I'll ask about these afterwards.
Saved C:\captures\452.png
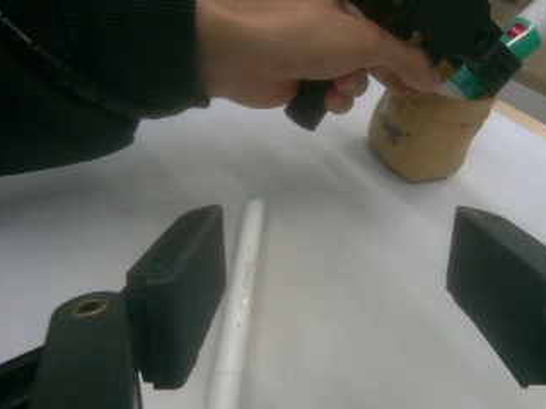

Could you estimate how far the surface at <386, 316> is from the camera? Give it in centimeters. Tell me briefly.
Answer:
Approximately 20.1cm.
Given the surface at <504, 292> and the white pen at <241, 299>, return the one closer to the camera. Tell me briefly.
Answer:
Closer: the surface at <504, 292>
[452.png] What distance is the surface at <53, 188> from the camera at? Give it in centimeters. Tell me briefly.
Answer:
It's about 24.2cm away.
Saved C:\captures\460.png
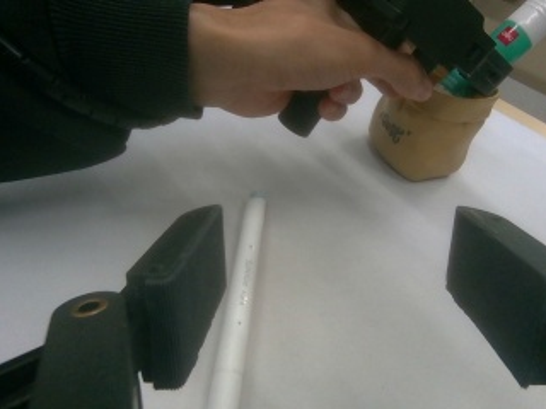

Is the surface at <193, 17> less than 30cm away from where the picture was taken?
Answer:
yes
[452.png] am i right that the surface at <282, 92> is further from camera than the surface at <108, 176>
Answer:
no
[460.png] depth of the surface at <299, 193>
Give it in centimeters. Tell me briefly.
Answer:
26.5cm or so.
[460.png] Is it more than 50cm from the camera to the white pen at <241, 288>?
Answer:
no
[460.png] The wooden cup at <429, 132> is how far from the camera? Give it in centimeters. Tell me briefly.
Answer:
Roughly 25.9cm.
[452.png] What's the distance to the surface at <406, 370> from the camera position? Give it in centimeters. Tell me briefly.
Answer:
The surface at <406, 370> sits about 18.0cm away.
